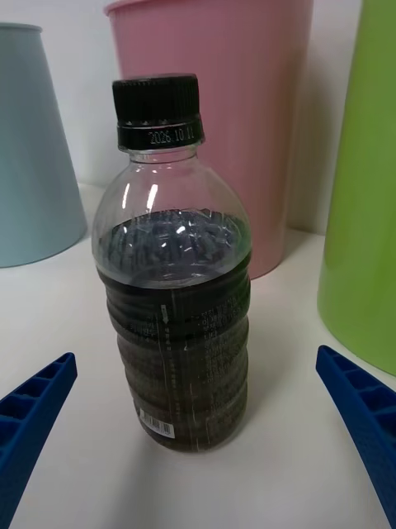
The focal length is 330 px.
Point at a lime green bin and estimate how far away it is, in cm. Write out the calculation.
Location: (356, 294)
Endpoints: (357, 40), (357, 355)
Apparent span = 355 - 40 = 315 px
Real span ~ 19.4 cm
Depth = focal length * real span / apparent span = 330 * 19.4 / 315 = 20.3 cm
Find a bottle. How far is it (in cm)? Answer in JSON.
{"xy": [172, 256], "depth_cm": 11.6}
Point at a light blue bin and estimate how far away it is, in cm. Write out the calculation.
Location: (40, 202)
Endpoints: (43, 48), (43, 258)
Apparent span = 258 - 48 = 210 px
Real span ~ 21.8 cm
Depth = focal length * real span / apparent span = 330 * 21.8 / 210 = 34.3 cm
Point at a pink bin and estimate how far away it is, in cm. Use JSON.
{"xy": [247, 70], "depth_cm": 21.4}
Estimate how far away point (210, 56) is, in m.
0.207
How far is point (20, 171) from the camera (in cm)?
32.3
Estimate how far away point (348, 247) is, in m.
0.208
